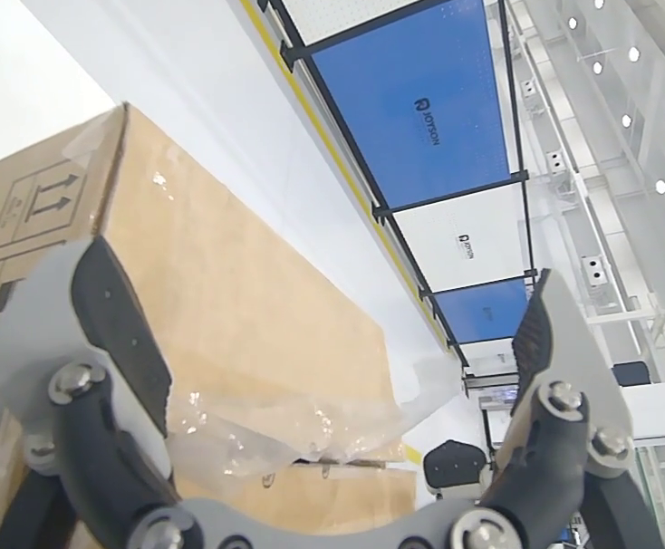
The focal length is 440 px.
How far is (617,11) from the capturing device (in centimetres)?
557.6

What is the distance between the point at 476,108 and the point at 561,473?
2.835 meters

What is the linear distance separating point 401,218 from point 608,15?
510.5 centimetres

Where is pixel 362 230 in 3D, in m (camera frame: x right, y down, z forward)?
(0.224, -0.320, 3.132)

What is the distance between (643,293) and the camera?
19.025 feet

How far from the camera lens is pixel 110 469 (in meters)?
0.071

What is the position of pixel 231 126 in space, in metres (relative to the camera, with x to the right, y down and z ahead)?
(-0.412, -0.609, 1.738)

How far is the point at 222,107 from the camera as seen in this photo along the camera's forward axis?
1694 millimetres

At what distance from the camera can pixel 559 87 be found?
631.9cm

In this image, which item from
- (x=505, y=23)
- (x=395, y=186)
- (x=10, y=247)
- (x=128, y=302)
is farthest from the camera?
(x=395, y=186)

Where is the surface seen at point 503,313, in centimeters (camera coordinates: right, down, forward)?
(182.6, 41.8, 467.2)

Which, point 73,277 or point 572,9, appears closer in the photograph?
point 73,277

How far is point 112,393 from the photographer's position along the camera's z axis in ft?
0.265

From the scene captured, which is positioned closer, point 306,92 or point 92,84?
point 92,84

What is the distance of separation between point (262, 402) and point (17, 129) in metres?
0.258

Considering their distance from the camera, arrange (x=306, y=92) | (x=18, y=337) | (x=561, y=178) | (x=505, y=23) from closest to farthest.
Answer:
(x=18, y=337) < (x=505, y=23) < (x=306, y=92) < (x=561, y=178)

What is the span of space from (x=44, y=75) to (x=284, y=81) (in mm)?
2162

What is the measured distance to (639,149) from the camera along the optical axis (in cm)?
588.6

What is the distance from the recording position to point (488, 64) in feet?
7.653

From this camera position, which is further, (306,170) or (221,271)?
(306,170)

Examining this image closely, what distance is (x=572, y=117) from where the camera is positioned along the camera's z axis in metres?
6.268

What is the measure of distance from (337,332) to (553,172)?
21.100 feet

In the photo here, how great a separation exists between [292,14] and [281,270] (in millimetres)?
2309
